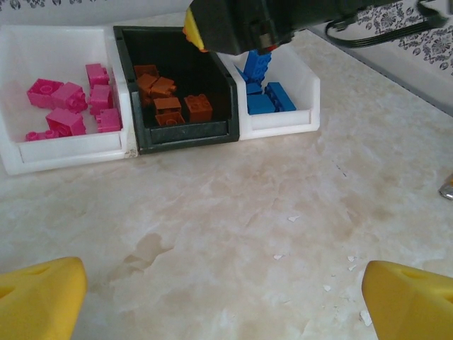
Q1. If the camera image were flipped horizontally, on which side of the orange-brown lego seen at (200,109) would the pink brick seen at (68,97) appear, left or right?
A1. right

Q2. Between saying the magenta-pink lego seen at (98,77) is on the photo's right and saying it is on the photo's left, which is the mistake, the second or the first?
A2. the first

Q3. Suppose the pink lego seen at (39,92) gets nudged to the right in the picture; would it end up more centred?
A3. yes

Q4. If the picture were mirrored vertically, on which side of the pink lego seen at (39,92) would the orange-brown lego seen at (200,109) show up, left or right?
A4. right

Q5. Which half, bottom or top, does the pink brick seen at (68,97) occupy after the frame is given a three-quarter turn clockwise?
A5. bottom

